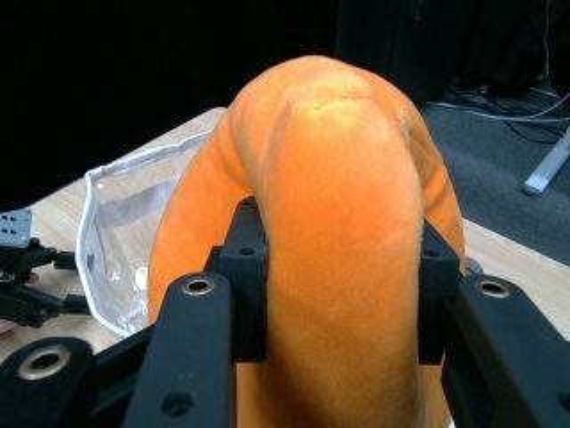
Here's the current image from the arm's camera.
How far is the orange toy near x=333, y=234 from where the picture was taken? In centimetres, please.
Depth: 7.2cm.

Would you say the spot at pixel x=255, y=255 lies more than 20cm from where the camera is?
No

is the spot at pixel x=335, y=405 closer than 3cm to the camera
No

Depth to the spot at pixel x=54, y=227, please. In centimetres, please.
55.6cm or so.

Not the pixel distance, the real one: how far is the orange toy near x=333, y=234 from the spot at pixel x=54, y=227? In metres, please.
Straight line: 0.591m.

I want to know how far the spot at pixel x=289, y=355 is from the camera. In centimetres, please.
The spot at pixel x=289, y=355 sits about 7.8cm away.

